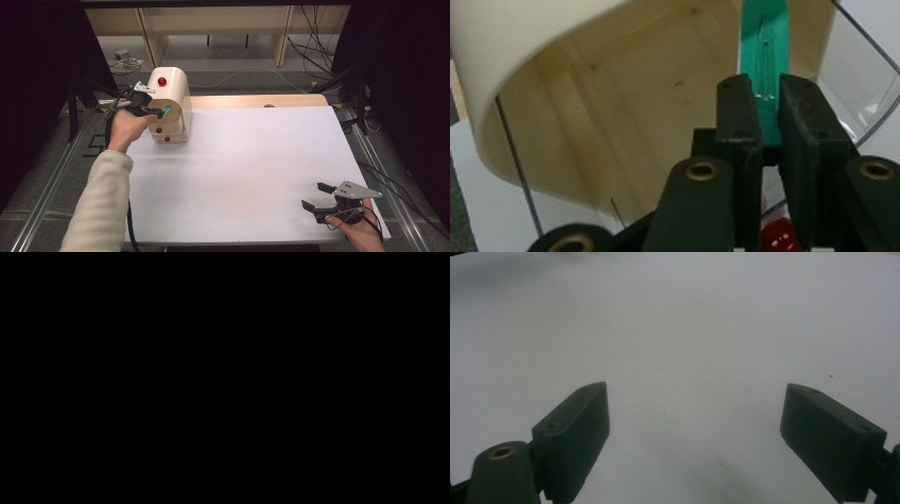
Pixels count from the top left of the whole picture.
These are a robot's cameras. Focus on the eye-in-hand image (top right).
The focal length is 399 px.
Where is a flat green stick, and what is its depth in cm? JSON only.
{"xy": [765, 47], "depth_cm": 13.2}
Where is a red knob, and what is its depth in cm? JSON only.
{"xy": [779, 245], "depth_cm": 10.5}
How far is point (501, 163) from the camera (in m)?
0.119
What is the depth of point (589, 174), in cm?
18.6
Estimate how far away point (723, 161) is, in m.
0.076
